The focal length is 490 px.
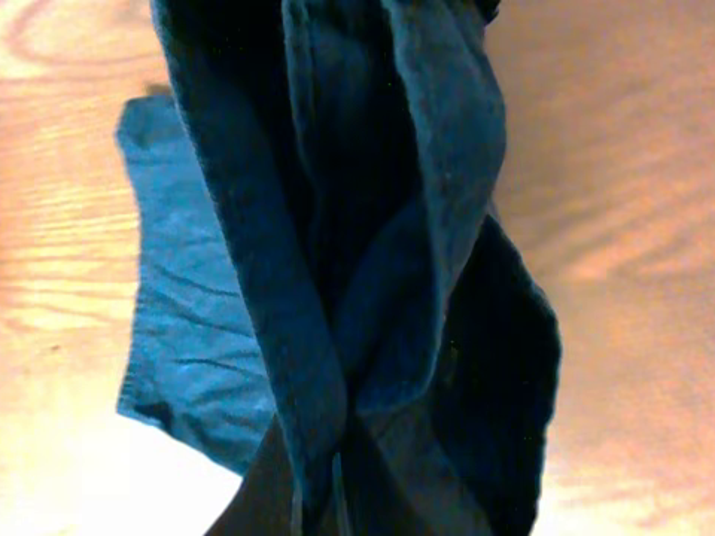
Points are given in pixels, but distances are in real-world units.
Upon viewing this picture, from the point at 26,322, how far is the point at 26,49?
0.23m

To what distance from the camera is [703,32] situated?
324 mm

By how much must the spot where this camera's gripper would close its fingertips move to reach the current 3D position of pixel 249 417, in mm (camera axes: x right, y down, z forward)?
(-78, 84, 283)

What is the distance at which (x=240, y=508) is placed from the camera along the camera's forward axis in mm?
59

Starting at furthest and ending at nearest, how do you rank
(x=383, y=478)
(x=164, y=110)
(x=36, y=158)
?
(x=36, y=158) → (x=164, y=110) → (x=383, y=478)

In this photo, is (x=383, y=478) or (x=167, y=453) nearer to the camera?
(x=383, y=478)

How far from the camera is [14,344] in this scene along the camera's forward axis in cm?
40.5

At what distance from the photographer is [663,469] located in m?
0.35

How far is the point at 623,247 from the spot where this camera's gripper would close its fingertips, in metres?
0.31

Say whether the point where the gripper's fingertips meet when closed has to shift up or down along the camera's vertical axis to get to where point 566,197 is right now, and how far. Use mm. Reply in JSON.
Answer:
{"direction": "up", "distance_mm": 83}

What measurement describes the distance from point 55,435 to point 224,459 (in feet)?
0.53

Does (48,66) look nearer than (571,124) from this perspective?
No

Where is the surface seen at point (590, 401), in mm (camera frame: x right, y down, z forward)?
(162, 93, 352)

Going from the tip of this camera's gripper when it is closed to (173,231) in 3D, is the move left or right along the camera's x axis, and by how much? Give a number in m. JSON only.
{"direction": "left", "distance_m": 0.139}

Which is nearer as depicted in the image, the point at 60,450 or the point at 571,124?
the point at 571,124

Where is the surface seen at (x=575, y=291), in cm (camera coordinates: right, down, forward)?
(14.9, 1.6, 34.6)

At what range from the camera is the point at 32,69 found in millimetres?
379

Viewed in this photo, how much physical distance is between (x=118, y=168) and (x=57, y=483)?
28.8 cm

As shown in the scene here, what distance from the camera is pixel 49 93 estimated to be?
37.9cm

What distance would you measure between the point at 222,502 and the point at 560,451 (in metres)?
0.35

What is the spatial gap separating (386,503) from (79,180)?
16.21 inches

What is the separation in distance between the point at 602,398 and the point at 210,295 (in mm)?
295

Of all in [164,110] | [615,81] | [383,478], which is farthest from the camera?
[164,110]

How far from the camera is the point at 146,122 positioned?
363 millimetres

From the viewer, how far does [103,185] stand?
381mm

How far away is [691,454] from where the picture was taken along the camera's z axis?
1.141 feet

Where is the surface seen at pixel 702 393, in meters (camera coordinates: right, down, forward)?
(0.230, 0.084, 0.343)
